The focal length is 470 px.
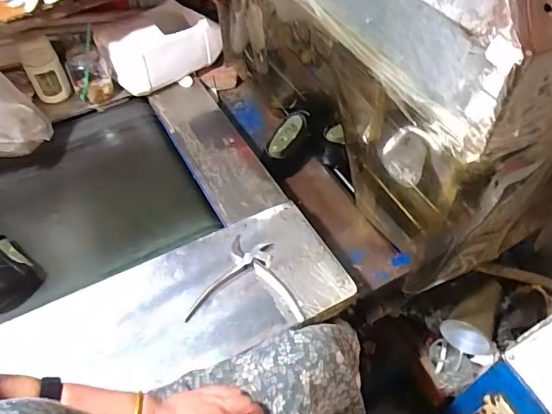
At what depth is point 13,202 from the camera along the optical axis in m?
0.957

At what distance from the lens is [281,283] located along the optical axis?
2.568 feet

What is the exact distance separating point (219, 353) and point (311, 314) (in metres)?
0.157

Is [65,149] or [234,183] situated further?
[65,149]

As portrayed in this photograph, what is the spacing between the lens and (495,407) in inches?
35.35

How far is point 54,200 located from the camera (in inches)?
37.54

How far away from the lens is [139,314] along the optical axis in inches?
28.38

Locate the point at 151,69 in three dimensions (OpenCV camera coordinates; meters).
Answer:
(-0.284, -0.311, 1.065)

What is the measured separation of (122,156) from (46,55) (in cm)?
26.5

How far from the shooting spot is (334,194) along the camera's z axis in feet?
3.291

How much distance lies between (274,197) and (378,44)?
358 millimetres

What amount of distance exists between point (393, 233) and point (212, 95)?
22.77 inches

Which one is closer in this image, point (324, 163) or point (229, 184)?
point (229, 184)

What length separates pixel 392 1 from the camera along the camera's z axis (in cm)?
58.3

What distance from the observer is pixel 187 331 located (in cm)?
73.1

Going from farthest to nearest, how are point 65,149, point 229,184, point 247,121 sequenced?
point 247,121
point 65,149
point 229,184

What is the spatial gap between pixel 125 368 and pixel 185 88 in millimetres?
697

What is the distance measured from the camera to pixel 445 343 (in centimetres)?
111.8

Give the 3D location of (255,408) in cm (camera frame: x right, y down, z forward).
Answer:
(-2.7, 25.7, 60.0)

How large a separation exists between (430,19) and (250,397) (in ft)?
1.698

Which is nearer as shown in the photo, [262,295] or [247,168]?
[262,295]

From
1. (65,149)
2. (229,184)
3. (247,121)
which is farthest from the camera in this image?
(247,121)

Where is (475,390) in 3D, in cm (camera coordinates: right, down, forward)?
(39.7, 36.5, 93.3)
